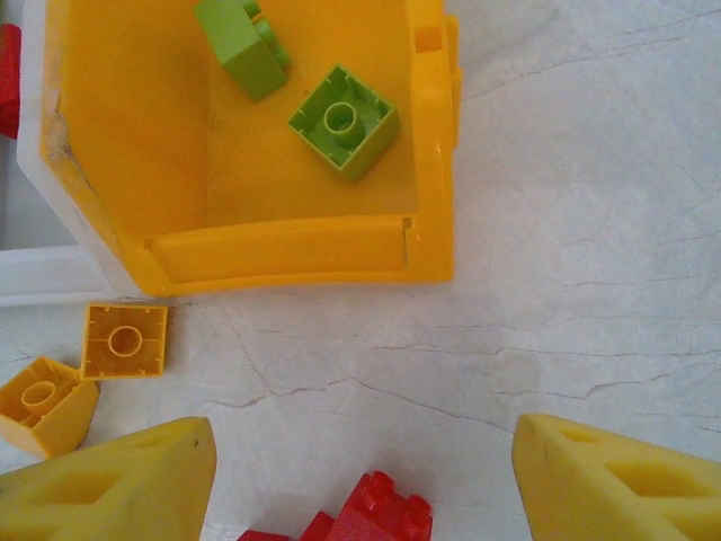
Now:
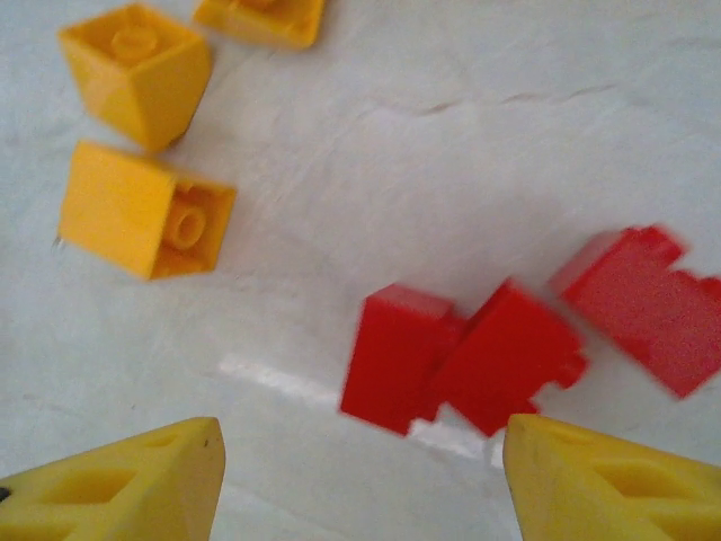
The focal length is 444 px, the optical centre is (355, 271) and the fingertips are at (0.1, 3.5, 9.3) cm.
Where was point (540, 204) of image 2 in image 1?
[326, 458]
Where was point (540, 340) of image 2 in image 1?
out of view
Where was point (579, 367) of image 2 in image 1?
out of view
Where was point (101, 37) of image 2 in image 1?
[13, 399]
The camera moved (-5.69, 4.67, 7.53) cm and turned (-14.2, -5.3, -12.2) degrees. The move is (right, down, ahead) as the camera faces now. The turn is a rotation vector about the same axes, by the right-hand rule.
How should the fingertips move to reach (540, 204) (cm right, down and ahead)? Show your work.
In image 1: (326, 458)
Lens distortion: small
Without the rotation = (326, 458) rotated by (14.2, 5.3, 12.2) degrees = (343, 333)
Shift in x = 343 - 540 = -197 px
Pixels from centre = 343 - 355 = -12 px
Depth = (focal length × move right - pixels from centre × move ahead) / shift = (444 × (-5.69) - (-12) × 7.53) / (-197) = (-2526.36 - (-90.36)) / (-197) = -2436 / (-197) = 12.4 cm
Right of the camera = (x - centre x) × depth / focal length = (540 - 355) × 12.4 / 444 = 5.2 cm
Down from the camera = (y - centre y) × depth / focal length = (204 - 271) × 12.4 / 444 = -1.9 cm
From the fingertips = (right, down, depth) - fingertips = (5.2, -1.9, 12.4) - (0.1, 3.5, 9.3) = (5.1, -5.4, 3.1) cm
Between the fingers? no
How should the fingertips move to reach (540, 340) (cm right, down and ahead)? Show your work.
In image 1: out of view, so can't triangulate
Estimated depth ≈ 9.6 cm
Right of the camera = (x - centre x) × depth / focal length = (540 - 355) × 9.6 / 444 = 4.0 cm
Down from the camera = (y - centre y) × depth / focal length = (340 - 271) × 9.6 / 444 = 1.5 cm
From the fingertips = (right, down, depth) - fingertips = (4.0, 1.5, 9.6) - (0.1, 3.5, 9.3) = (3.9, -2.0, 0.3) cm
Between the fingers? maybe
